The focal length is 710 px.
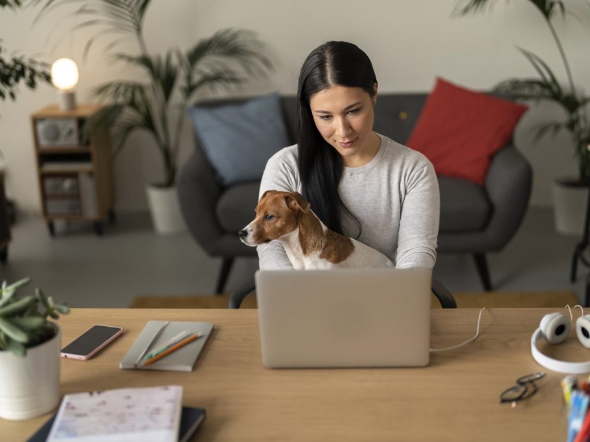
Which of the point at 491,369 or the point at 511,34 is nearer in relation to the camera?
the point at 491,369

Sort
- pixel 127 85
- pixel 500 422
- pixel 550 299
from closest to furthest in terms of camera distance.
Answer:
pixel 500 422
pixel 550 299
pixel 127 85

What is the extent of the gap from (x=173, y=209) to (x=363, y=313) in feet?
9.57

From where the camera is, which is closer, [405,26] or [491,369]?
[491,369]

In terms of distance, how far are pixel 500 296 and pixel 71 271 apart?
6.87 feet

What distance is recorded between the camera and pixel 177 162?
442 cm

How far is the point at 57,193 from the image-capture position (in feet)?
13.1

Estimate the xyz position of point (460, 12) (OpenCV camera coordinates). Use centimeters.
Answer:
(93, -117, 399)

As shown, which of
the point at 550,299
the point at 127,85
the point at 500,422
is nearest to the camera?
the point at 500,422

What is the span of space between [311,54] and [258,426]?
867 mm

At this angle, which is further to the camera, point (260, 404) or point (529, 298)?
point (529, 298)

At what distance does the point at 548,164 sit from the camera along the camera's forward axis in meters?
4.29

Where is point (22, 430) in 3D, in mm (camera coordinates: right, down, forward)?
(-449, 346, 1179)

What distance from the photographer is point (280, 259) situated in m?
1.75

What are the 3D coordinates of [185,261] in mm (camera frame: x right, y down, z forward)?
(-569, 212, 3703)

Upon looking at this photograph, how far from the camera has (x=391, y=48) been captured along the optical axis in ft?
13.5

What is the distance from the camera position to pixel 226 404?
1.24 metres

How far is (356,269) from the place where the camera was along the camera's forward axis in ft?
4.03

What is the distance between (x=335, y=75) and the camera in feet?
5.26

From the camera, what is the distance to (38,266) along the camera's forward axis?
3.66 metres

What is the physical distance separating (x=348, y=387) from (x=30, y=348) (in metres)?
0.55

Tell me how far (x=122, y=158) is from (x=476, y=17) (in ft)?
7.42

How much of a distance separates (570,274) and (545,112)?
4.02ft
